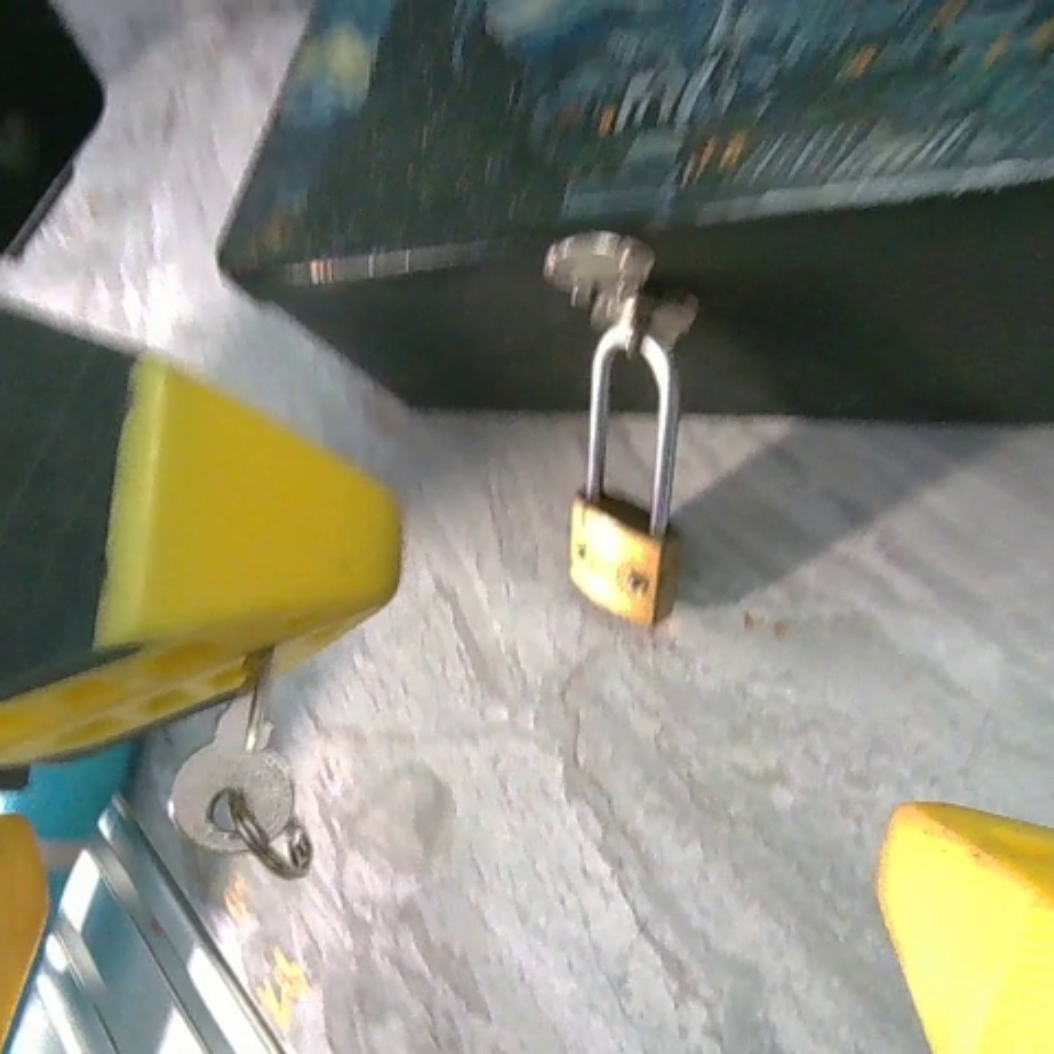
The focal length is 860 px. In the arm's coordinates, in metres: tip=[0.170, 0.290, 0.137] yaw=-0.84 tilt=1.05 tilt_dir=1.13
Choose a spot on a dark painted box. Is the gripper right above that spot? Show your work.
Dark painted box: at (896, 198)
Spot straight below the gripper: (780, 905)
Error right in the picture ~ 0.061 m
Error up in the picture ~ 0.092 m
Picture right, in the arm's axes = (cos(yaw), sin(yaw)) = (cos(-0.84), sin(-0.84)) = (0.667, -0.745)
Picture up, in the arm's axes = (-sin(yaw), cos(yaw)) = (0.745, 0.667)
Move = error right * picture right + error up * picture up = 0.061 * (0.667, -0.745) + 0.092 * (0.745, 0.667) = (0.109, 0.016) m
Target = tip + move = (0.170, 0.290) + (0.109, 0.016) = (0.279, 0.306) m
Length of the move = sqrt(0.109**2 + 0.016**2) = 0.110 m
Lined up (within 0.02 m)? 0.110 >= 0.02, so no
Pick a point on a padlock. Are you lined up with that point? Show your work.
Padlock: at (622, 543)
Spot straight below the gripper: (780, 905)
Error right in the picture ~ -0.015 m
Error up in the picture ~ 0.081 m
Picture right, in the arm's axes = (cos(yaw), sin(yaw)) = (cos(-0.84), sin(-0.84)) = (0.667, -0.745)
Picture up, in the arm's axes = (-sin(yaw), cos(yaw)) = (0.745, 0.667)
Move = error right * picture right + error up * picture up = -0.015 * (0.667, -0.745) + 0.081 * (0.745, 0.667) = (0.050, 0.065) m
Target = tip + move = (0.170, 0.290) + (0.050, 0.065) = (0.220, 0.355) m
Length of the move = sqrt(0.050**2 + 0.065**2) = 0.082 m
Lined up (within 0.02 m)? 0.082 >= 0.02, so no
